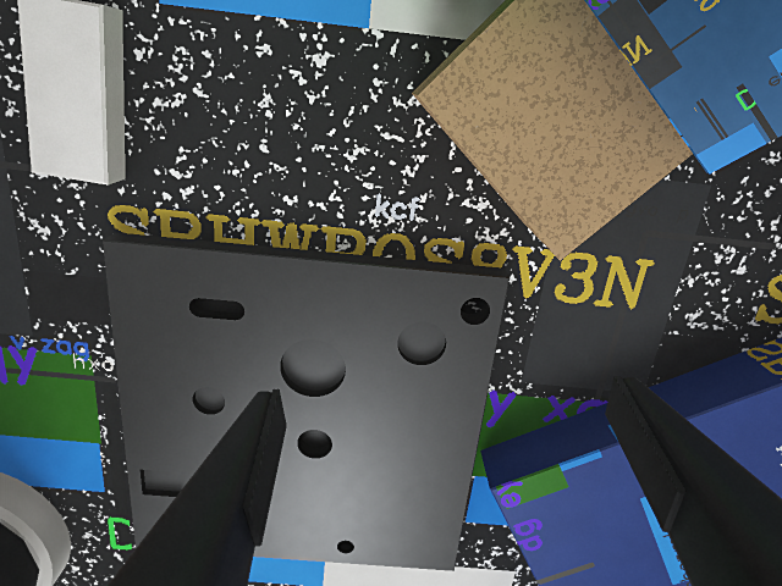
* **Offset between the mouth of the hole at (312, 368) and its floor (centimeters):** 0.5
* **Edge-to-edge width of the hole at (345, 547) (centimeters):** 0.9
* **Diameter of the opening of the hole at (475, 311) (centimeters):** 1.3
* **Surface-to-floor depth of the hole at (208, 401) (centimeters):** 0.4
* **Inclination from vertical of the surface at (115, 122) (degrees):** 0
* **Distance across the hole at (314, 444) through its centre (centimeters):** 1.7
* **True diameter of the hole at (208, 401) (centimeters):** 1.5
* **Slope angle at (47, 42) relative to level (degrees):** 0
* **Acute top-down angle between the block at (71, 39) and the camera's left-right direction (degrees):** 81
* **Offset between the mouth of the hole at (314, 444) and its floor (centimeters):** 0.9
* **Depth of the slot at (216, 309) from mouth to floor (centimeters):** 0.7
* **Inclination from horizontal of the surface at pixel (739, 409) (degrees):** 0
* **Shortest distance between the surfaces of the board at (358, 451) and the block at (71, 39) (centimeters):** 2.4
